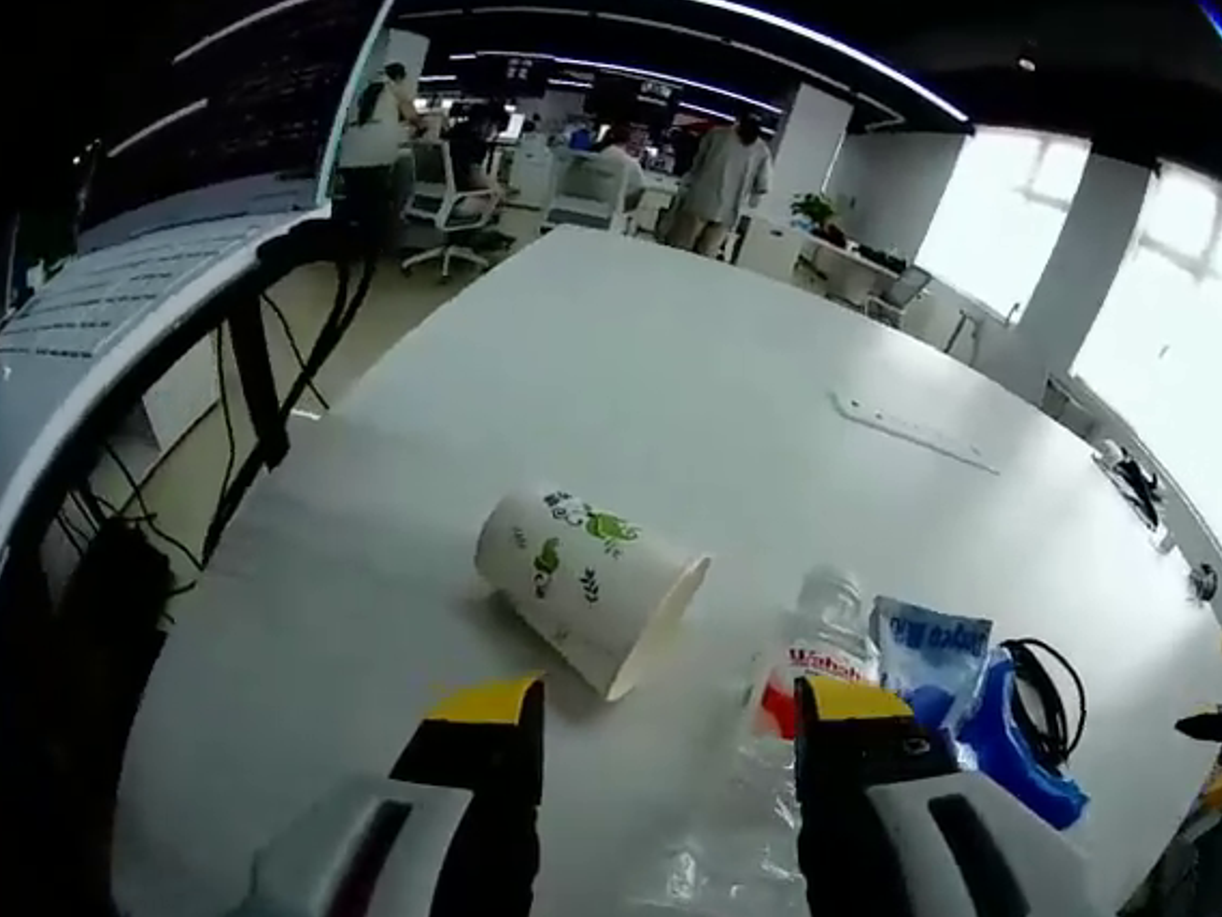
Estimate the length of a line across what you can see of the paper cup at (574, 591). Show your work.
Actual size ≈ 5.5 cm
Edges: (551, 642), (611, 513)
Size in the image = √((611 − 551)² + (642 − 513)²) = 142 px
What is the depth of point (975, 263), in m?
2.947
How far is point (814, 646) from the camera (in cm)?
16.4
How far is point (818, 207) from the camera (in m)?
2.988
